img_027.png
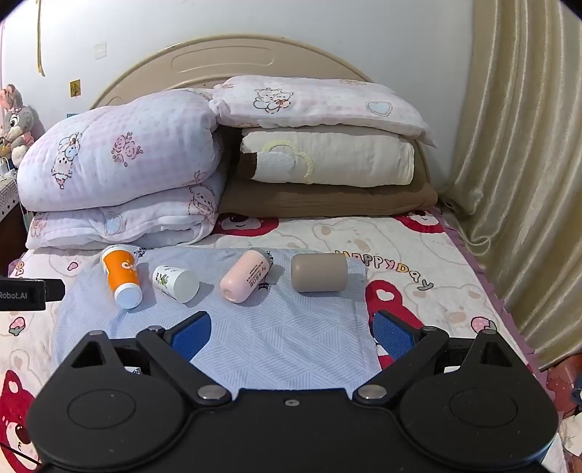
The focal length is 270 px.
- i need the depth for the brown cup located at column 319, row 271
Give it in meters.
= 0.510
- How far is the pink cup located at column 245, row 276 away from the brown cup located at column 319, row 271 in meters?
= 0.139
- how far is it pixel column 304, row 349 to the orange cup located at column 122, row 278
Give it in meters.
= 0.381
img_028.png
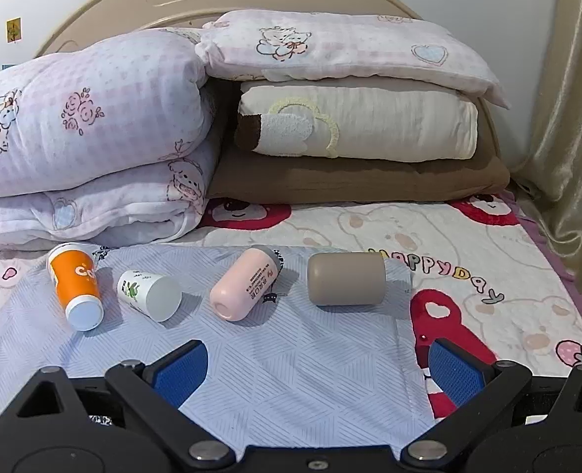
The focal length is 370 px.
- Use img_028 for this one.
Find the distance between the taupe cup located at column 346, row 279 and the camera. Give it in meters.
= 0.498
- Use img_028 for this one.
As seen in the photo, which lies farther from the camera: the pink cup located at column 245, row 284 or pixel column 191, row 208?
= pixel column 191, row 208
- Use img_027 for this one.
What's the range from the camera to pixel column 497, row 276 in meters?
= 0.805
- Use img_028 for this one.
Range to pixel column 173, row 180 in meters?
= 0.646
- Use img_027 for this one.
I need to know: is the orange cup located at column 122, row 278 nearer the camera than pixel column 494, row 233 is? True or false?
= true
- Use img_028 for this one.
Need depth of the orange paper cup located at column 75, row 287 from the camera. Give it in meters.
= 0.479
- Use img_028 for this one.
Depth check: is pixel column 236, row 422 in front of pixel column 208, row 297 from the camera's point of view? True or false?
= true
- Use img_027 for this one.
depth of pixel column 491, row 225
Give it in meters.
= 0.907
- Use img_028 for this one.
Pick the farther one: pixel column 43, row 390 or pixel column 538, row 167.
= pixel column 538, row 167
